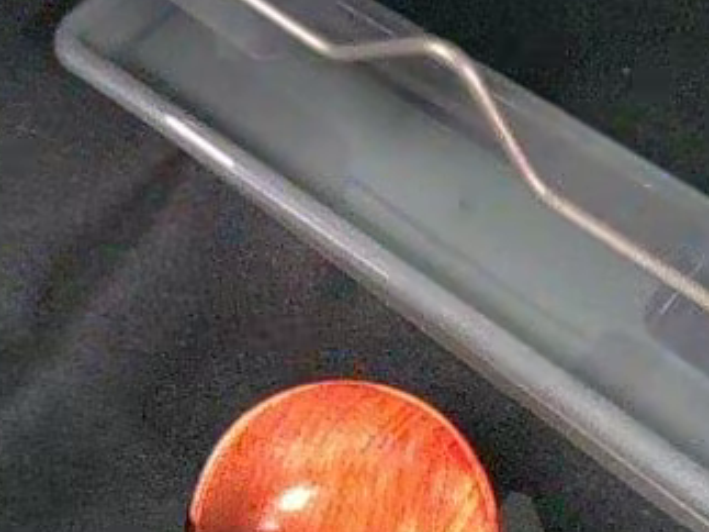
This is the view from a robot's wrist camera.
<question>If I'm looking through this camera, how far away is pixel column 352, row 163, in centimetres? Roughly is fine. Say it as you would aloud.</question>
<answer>twenty-two centimetres</answer>
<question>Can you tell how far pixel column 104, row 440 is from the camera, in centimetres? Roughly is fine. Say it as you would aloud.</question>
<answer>twenty centimetres</answer>
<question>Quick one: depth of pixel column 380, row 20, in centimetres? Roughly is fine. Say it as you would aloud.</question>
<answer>twenty-four centimetres</answer>
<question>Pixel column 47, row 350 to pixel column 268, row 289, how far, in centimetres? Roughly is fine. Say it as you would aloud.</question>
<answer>six centimetres</answer>
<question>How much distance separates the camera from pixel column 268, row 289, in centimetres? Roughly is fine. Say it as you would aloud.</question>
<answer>twenty-two centimetres</answer>
